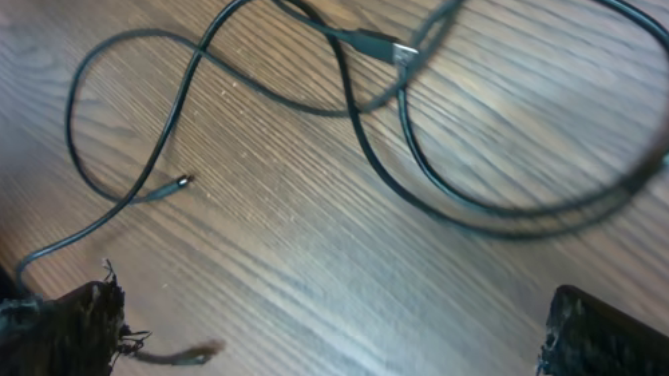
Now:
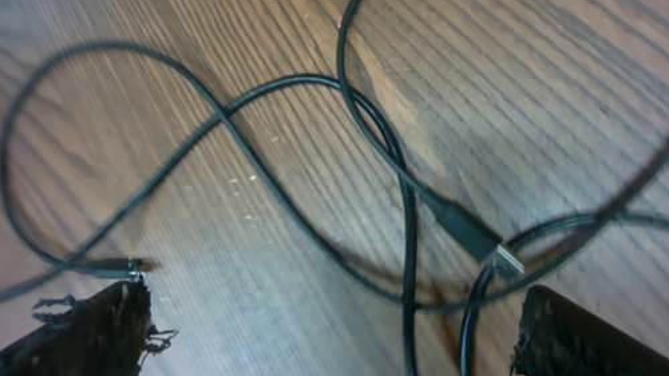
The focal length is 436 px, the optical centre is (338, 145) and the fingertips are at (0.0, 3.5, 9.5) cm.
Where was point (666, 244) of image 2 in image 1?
out of view
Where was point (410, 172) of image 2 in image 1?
[329, 26]
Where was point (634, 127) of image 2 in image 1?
out of view
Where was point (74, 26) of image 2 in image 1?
[84, 42]
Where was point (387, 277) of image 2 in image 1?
[340, 105]
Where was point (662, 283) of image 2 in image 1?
[518, 21]
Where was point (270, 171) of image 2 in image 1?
[244, 74]
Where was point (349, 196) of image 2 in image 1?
[299, 64]
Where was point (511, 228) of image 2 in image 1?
[408, 32]
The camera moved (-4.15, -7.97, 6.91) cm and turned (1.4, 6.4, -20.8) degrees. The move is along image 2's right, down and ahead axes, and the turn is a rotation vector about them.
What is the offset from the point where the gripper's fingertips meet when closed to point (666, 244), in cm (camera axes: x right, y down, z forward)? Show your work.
Same point in image 1: out of view, so can't triangulate
Estimated depth ≈ 16.8 cm
Right of the camera ≈ 12.8 cm
Down from the camera ≈ 3.8 cm
From the fingertips = (right, down, depth) − fingertips = (12.8, 3.8, 16.8) − (0.0, 3.5, 9.5) = (12.8, 0.3, 7.3) cm
Between the fingers? no
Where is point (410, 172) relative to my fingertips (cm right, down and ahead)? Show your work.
Same point in image 1: (329, 26)
Lens distortion: small
With the camera's turn undone = (329, 26) rotated by (-1.4, -6.4, 20.8) degrees = (322, 33)
Parallax in y = 33 − 172 = -139 px
Pixels from centre = 33 − 145 = -112 px
Depth = (focal length × move down − pixels from centre × move ahead) / parallax = (436 × (-7.97) − (-112) × 6.91) / (-139) = (-3474.92 − (-773.92)) / (-139) = -2701 / (-139) = 19.4 cm
Right of the camera = (x − centre x) × depth / focal length = (410 − 338) × 19.4 / 436 = 3.2 cm
Down from the camera = (y − centre y) × depth / focal length = (172 − 145) × 19.4 / 436 = 1.2 cm
From the fingertips = (right, down, depth) − fingertips = (3.2, 1.2, 19.4) − (0.0, 3.5, 9.5) = (3.2, -2.3, 9.9) cm
Between the fingers? no
